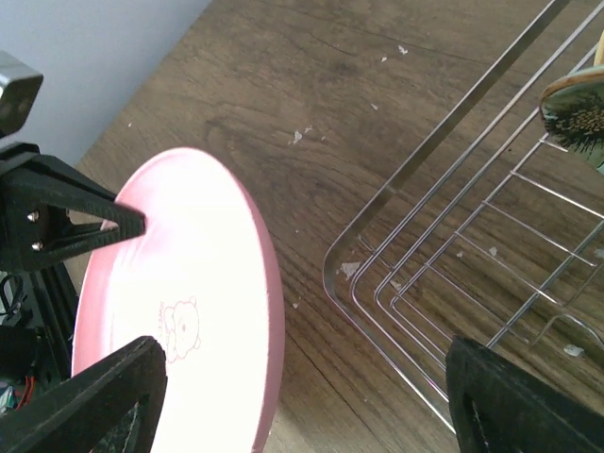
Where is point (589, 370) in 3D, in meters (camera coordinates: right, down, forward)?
(0.174, 0.087, 0.220)

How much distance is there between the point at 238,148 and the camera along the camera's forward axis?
43.7cm

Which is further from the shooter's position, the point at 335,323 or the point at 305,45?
the point at 305,45

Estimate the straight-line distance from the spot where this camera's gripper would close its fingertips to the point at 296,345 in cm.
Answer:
22.6

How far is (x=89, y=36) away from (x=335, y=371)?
2.047ft

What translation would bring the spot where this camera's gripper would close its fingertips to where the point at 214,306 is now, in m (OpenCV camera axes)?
(-0.046, 0.007, 0.098)

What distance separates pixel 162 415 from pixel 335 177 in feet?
0.797

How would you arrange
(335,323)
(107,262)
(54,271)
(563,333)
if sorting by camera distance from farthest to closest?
(54,271)
(335,323)
(107,262)
(563,333)

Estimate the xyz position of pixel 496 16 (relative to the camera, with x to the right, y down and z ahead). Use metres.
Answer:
(0.184, -0.197, 0.341)

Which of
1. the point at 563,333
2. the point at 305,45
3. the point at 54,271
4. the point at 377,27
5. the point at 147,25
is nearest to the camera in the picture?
the point at 563,333

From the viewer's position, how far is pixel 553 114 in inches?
6.85

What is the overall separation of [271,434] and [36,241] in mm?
223

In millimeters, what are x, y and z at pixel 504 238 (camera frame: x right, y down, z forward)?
(150, 9, 268)

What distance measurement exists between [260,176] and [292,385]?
215mm

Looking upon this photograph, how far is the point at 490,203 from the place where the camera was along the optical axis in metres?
0.282

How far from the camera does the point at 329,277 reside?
0.320m

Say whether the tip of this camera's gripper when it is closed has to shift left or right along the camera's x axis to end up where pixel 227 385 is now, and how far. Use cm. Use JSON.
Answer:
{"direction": "left", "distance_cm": 3.6}

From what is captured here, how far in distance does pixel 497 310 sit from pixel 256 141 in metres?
0.300

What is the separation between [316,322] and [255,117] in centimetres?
25.9

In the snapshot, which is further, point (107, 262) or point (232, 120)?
point (232, 120)

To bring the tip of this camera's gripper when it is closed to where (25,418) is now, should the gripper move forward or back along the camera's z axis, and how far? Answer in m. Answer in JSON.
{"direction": "back", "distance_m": 0.039}

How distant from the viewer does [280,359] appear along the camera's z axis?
13.9 cm

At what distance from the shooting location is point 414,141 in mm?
333

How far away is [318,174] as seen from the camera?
1.208 feet

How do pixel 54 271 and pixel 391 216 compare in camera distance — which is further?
pixel 54 271

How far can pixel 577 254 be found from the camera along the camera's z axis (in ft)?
0.800

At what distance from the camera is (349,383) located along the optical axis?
0.280 m
